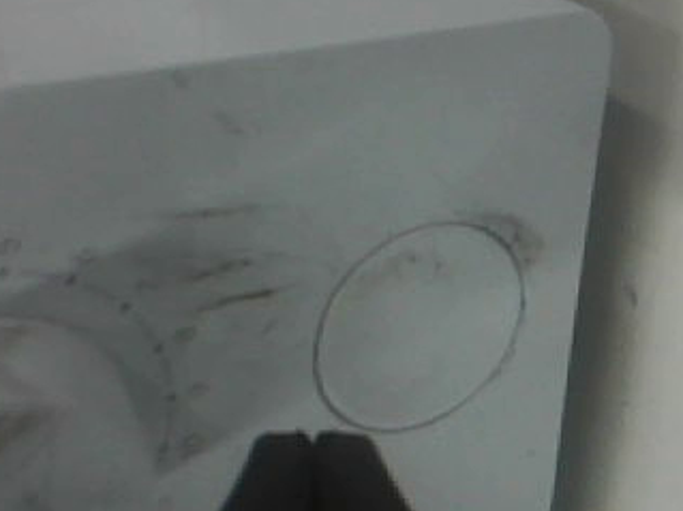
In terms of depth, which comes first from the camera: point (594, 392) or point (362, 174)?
point (362, 174)
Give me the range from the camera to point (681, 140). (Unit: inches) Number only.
6.7
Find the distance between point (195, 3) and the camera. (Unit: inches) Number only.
5.8
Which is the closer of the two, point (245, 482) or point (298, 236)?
point (245, 482)
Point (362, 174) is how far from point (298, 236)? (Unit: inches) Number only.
0.5
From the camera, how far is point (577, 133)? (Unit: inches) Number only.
6.2
